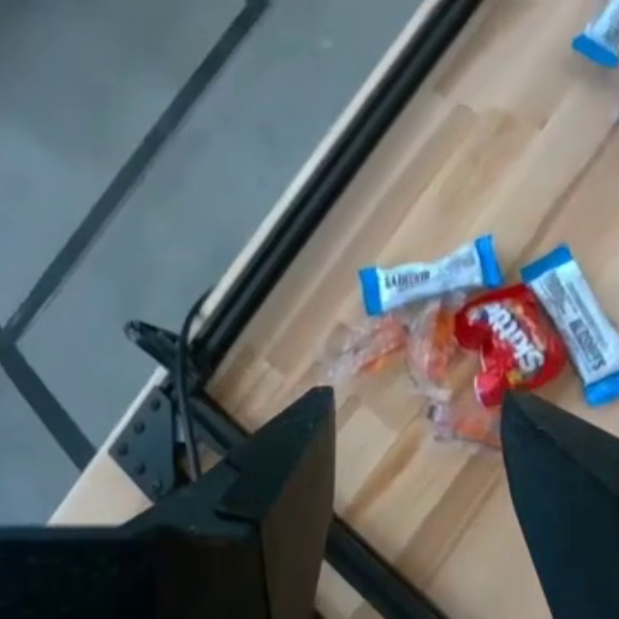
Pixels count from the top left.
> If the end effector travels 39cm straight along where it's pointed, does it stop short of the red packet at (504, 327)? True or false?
false
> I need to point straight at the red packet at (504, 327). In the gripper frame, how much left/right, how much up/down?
2.7in to the right / 2.5in down
